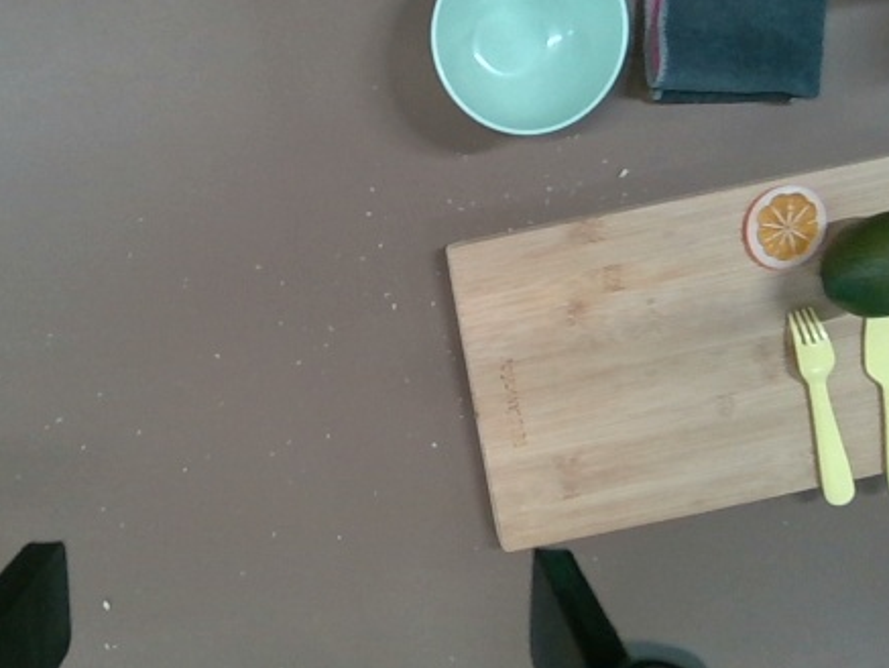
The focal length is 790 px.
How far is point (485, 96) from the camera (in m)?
0.511
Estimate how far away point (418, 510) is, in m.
0.596
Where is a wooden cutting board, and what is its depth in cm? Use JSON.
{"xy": [641, 394], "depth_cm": 56.7}
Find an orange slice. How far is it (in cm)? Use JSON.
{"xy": [786, 220], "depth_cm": 53.9}
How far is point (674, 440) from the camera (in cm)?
57.6
